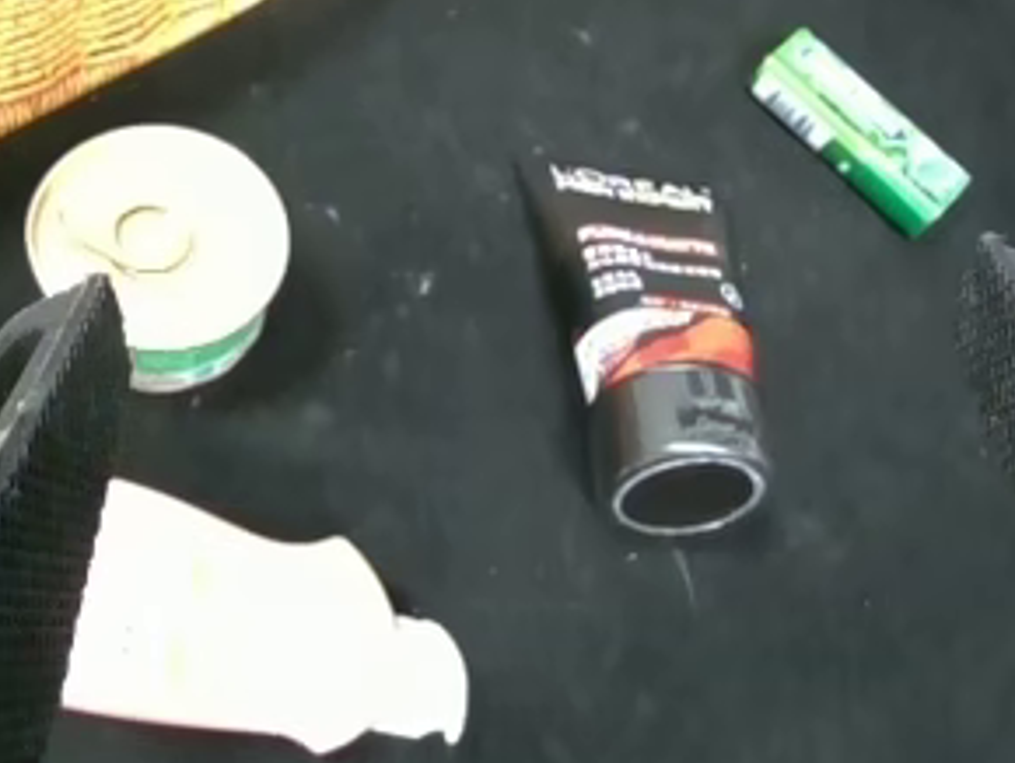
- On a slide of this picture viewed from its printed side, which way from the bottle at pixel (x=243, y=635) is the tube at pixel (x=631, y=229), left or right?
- right
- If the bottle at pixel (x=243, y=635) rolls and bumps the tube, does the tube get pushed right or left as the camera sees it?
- right
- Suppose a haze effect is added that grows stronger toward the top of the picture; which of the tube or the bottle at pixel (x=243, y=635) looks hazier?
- the tube
